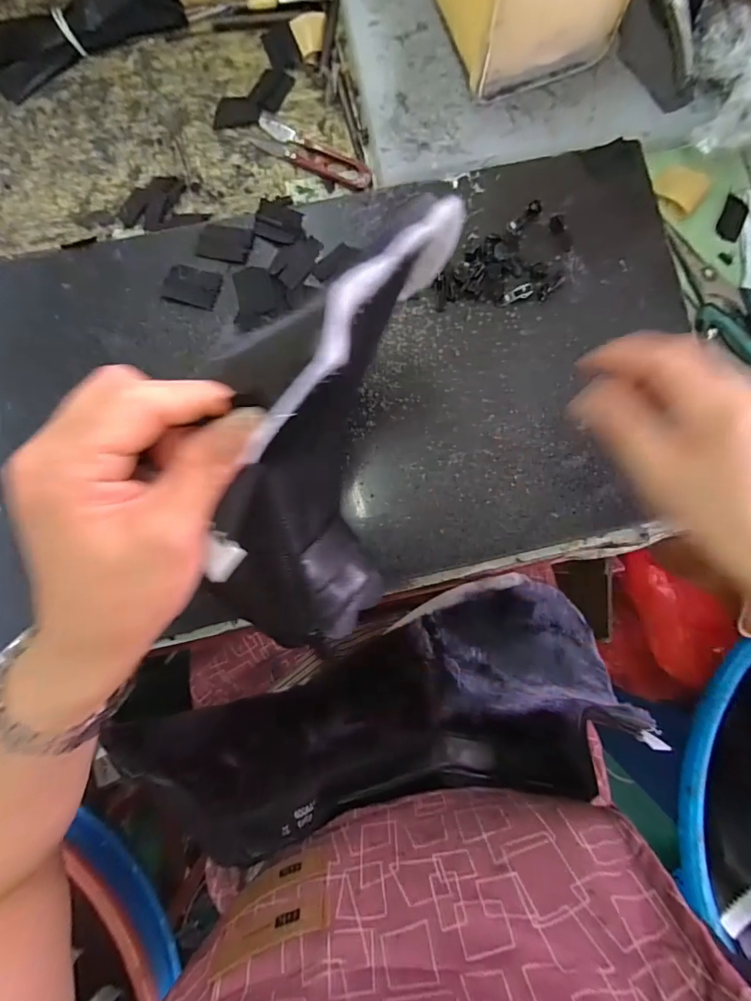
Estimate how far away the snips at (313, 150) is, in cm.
38.9
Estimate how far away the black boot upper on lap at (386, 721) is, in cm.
36.9
